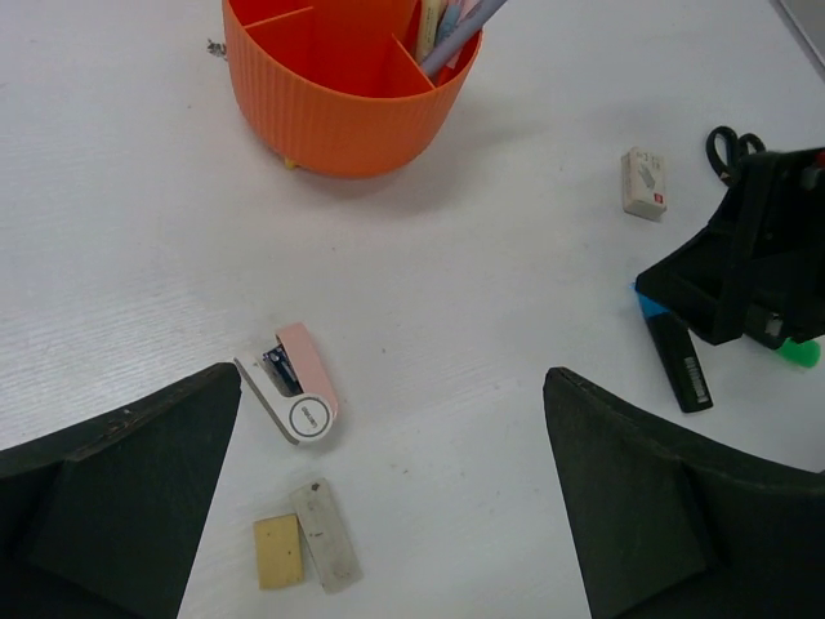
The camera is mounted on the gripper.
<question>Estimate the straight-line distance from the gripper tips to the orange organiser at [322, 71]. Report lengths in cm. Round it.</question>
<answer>23</answer>
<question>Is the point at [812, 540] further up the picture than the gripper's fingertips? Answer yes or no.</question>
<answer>No.</answer>
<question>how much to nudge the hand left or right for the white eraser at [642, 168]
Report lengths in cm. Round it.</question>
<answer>right 19</answer>
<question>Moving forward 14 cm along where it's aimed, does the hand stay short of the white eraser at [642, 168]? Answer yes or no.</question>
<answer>Yes.</answer>
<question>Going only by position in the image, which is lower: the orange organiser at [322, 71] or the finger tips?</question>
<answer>The finger tips.</answer>
